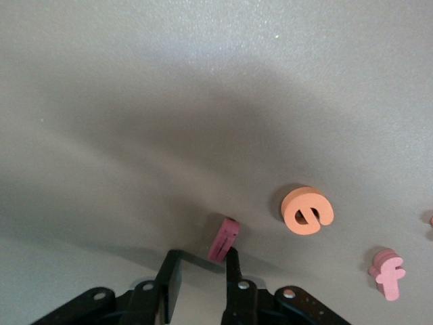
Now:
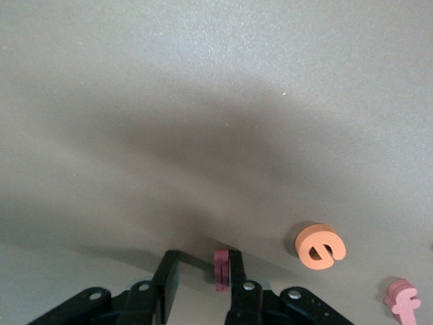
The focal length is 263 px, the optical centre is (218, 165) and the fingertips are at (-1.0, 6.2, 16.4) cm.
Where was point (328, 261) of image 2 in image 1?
[314, 225]
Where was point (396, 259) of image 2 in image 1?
[384, 228]
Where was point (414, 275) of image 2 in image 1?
[401, 245]
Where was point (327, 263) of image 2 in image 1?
[313, 228]
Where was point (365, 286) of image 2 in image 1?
[351, 255]
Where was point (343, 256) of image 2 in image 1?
[330, 221]
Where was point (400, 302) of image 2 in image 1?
[385, 271]
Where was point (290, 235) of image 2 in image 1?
[276, 197]
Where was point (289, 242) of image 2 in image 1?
[274, 205]
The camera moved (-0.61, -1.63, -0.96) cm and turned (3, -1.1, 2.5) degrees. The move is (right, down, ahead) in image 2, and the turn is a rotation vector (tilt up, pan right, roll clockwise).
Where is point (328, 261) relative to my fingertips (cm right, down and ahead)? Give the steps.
Same point in image 1: (314, 225)
Lens distortion: small
Without the rotation = (314, 225) rotated by (-3, 1.1, -2.5) degrees = (324, 236)
Shift in y = 236 - 261 = -25 px
Pixels from centre = 236 - 165 = 71 px
Depth = (focal length * move down - pixels from centre * move ahead) / shift = (263 * (-1.63) - 71 * (-0.96)) / (-25) = (-428.69 - (-68.16)) / (-25) = -360.53 / (-25) = 14.4 cm
Right of the camera = (x - centre x) * depth / focal length = (328 - 218) * 14.4 / 263 = 6.0 cm
Down from the camera = (y - centre y) * depth / focal length = (261 - 165) * 14.4 / 263 = 5.3 cm
Offset = (right, down, depth) - fingertips = (6.0, 5.3, 14.4) - (-1.0, 6.2, 16.4) = (7.0, -0.9, -2.0) cm
Between the fingers? no
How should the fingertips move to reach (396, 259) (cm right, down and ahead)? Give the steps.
Same point in image 1: (384, 228)
Lens distortion: small
Without the rotation = (384, 228) rotated by (-3, 1.1, -2.5) degrees = (396, 236)
Shift in y = 236 - 259 = -23 px
Pixels from centre = 236 - 165 = 71 px
Depth = (focal length * move down - pixels from centre * move ahead) / shift = (263 * (-1.63) - 71 * (-0.96)) / (-23) = (-428.69 - (-68.16)) / (-23) = -360.53 / (-23) = 15.7 cm
Right of the camera = (x - centre x) * depth / focal length = (396 - 218) * 15.7 / 263 = 10.6 cm
Down from the camera = (y - centre y) * depth / focal length = (259 - 165) * 15.7 / 263 = 5.6 cm
Offset = (right, down, depth) - fingertips = (10.6, 5.6, 15.7) - (-1.0, 6.2, 16.4) = (11.6, -0.6, -0.7) cm
Between the fingers? no
